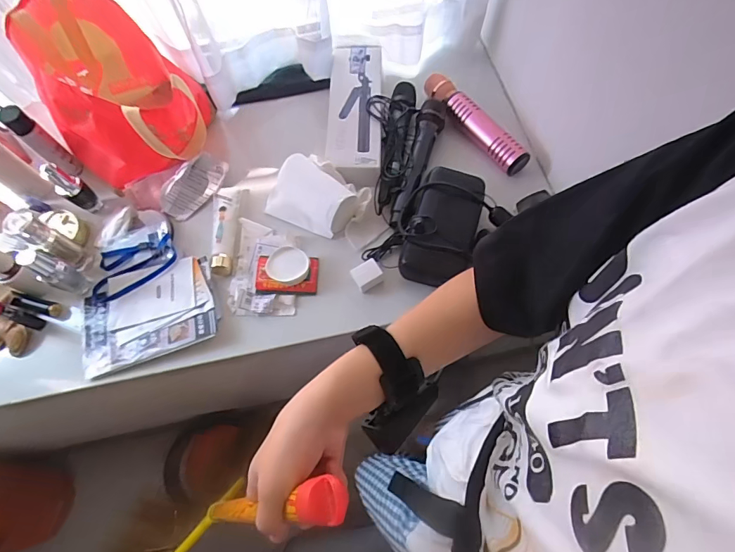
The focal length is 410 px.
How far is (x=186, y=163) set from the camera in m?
0.680

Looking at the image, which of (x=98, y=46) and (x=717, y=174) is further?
(x=98, y=46)

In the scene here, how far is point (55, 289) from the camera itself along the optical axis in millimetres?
633

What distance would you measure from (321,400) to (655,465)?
0.202 m

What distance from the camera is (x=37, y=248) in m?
0.598

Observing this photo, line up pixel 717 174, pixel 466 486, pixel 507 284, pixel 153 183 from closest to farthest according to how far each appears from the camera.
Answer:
pixel 717 174
pixel 507 284
pixel 466 486
pixel 153 183

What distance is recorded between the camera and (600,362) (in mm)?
189

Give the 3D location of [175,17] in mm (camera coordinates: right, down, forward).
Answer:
(-312, -419, 665)

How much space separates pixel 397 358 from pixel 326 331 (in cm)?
31.9

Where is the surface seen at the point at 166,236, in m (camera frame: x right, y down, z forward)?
(-0.328, -0.065, 0.669)

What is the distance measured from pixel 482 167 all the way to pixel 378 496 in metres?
0.564

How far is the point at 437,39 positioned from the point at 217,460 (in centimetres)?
115.4

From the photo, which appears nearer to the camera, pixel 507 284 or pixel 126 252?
pixel 507 284

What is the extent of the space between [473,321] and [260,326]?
0.383 metres

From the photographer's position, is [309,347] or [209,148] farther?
[209,148]

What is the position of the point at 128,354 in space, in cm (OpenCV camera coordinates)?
(-35.5, 11.6, 60.8)

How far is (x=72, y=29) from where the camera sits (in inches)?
26.96

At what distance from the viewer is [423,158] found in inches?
28.56

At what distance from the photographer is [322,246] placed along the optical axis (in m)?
0.670

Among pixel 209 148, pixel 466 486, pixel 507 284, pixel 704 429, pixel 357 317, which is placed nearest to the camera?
pixel 704 429

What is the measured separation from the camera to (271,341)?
611 millimetres

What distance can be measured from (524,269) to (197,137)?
0.586 m

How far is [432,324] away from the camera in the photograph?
32.6cm
